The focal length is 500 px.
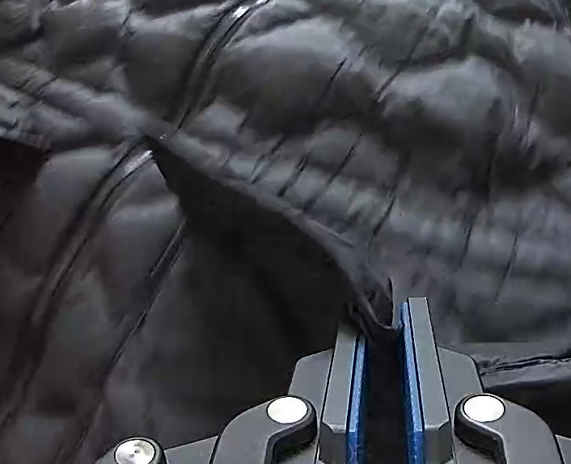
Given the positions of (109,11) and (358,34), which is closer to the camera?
(358,34)

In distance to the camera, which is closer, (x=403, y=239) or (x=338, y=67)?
(x=403, y=239)

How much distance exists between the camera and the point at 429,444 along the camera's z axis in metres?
0.074

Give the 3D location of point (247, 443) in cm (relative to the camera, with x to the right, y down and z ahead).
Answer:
(-0.7, 3.3, 7.4)

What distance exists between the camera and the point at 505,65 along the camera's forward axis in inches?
8.66

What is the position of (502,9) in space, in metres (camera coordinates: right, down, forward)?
(0.118, -0.124, 0.239)

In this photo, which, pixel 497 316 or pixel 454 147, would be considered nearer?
pixel 497 316

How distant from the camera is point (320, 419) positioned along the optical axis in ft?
0.269

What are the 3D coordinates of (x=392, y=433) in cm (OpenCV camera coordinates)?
(2.7, 5.7, 12.9)

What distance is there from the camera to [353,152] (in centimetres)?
22.5

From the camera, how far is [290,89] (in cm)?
25.2

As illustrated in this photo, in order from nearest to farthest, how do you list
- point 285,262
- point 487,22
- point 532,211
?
point 285,262 < point 532,211 < point 487,22

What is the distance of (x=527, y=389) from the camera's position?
14.2 centimetres

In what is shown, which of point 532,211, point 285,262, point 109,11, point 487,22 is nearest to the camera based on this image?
point 285,262

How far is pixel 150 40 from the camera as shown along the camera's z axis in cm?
29.4

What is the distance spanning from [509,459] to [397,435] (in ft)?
0.224

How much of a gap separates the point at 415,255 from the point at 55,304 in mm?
155

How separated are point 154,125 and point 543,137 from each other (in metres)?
0.196

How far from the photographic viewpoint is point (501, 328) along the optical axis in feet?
0.535

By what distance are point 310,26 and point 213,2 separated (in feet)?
0.255

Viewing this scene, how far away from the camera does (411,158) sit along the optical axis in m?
0.215

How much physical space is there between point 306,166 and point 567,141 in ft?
0.395

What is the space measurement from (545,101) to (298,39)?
0.138m
